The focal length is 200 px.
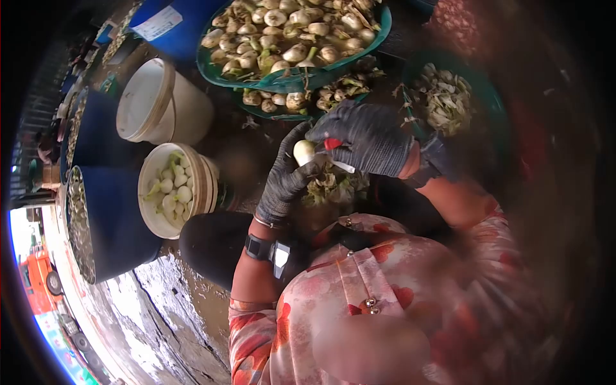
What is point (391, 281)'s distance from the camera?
197 mm

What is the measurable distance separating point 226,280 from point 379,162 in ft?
1.125

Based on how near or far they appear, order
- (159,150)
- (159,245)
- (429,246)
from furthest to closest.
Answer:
(159,245)
(159,150)
(429,246)

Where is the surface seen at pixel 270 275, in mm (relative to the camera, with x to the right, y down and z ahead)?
(-64, 130, 303)

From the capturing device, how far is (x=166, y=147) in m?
0.469

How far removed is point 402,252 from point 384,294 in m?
0.068

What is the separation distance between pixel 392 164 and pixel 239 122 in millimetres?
700

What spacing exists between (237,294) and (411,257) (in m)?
0.282

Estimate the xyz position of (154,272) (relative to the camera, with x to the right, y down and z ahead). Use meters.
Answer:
(-0.934, 0.461, 0.848)

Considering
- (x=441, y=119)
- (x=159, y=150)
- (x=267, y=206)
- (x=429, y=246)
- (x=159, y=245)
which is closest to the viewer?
(x=429, y=246)

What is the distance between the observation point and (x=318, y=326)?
18.3 centimetres

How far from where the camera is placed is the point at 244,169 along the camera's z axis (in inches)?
35.04

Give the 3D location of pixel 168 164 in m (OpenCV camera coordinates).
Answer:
(-0.488, -0.108, 0.550)

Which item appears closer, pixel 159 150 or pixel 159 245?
pixel 159 150

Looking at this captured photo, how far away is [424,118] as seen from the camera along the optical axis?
0.597 meters

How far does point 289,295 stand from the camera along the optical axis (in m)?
0.242

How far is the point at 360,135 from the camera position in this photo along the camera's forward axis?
0.223m

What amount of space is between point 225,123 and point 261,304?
0.740 meters

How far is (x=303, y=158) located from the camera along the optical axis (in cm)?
28.4

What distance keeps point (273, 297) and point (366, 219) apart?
0.746ft

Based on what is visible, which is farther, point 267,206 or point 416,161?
point 267,206

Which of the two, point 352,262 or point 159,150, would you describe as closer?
point 352,262

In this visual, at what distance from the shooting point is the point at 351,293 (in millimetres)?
199
